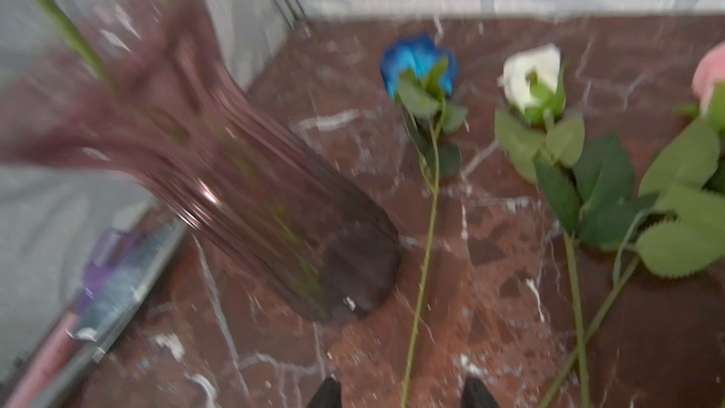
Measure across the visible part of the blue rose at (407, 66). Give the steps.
Actual span ≈ 7.7 cm
Endpoints: (380, 68), (457, 63)
Span in the image = sqrt((457 - 380)^2 + (68 - 63)^2) = 77 px
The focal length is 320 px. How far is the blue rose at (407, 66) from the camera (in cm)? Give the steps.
Distance from the camera = focal length * actual span / span in the image = 320 * 7.7 / 77 = 32.0 cm
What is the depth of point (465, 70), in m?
0.360
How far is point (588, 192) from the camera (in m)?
0.235
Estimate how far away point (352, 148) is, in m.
0.366
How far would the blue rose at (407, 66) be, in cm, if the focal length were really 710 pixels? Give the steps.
Distance from the camera = focal length * actual span / span in the image = 710 * 7.7 / 77 = 71.0 cm
